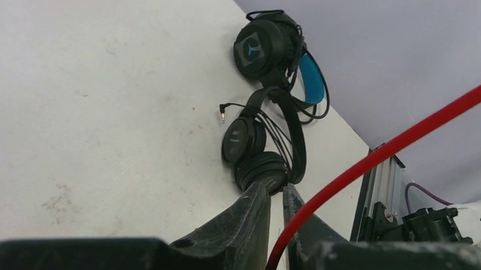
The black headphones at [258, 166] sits 225 mm from the gripper's fingertips.
